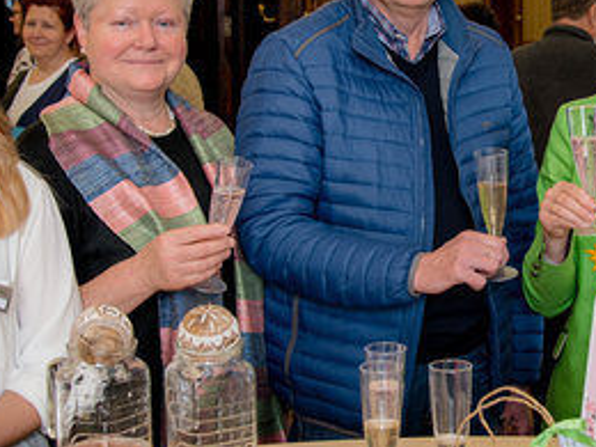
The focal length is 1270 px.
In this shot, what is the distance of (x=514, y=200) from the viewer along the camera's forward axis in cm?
268

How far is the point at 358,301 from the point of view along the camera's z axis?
92.3 inches

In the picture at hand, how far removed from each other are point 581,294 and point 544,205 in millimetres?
286

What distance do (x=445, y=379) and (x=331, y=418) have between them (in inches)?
35.6

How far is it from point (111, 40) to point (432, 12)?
66 centimetres

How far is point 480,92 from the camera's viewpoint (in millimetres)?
2607

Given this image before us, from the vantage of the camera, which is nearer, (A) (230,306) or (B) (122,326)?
(B) (122,326)

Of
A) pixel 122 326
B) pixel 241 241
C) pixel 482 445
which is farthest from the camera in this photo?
pixel 241 241

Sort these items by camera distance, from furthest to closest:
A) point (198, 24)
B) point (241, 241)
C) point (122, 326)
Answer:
1. point (198, 24)
2. point (241, 241)
3. point (122, 326)

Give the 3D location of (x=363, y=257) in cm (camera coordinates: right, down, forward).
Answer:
(12, 6, 233)

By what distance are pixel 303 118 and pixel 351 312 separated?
390 millimetres

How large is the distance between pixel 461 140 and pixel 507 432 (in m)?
0.60

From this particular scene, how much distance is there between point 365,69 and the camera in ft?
8.23

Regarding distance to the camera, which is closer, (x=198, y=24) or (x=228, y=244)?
(x=228, y=244)

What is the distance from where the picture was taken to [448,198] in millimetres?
2544

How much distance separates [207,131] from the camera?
2.60 meters

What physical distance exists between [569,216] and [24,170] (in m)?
0.96

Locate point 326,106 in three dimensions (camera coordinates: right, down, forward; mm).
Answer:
(56, -227, 2470)

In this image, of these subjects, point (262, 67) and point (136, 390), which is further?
point (262, 67)

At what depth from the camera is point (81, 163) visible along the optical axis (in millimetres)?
2422

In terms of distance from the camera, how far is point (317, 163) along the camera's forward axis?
2.48 m

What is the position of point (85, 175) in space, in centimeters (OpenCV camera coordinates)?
(-40, -9, 242)

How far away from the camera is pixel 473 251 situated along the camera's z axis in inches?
84.1
